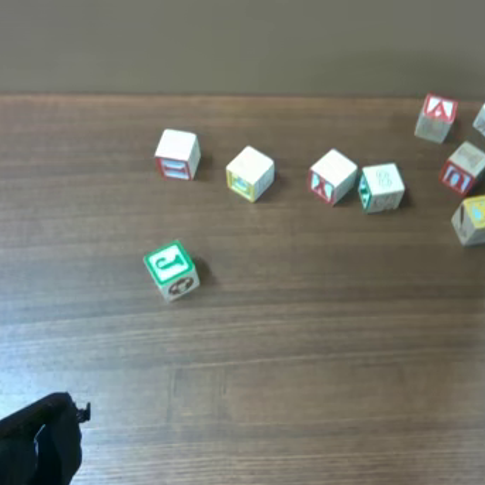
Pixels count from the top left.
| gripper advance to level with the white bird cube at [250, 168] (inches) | 12.4 |
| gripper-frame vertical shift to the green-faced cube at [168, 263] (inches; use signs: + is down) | 3.4 |
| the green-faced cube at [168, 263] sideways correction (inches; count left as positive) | 4.0 |
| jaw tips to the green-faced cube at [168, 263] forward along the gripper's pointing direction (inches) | 9.3 |
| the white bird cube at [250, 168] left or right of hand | left |
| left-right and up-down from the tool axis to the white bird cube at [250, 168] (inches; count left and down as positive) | 1.8, 1.4 |
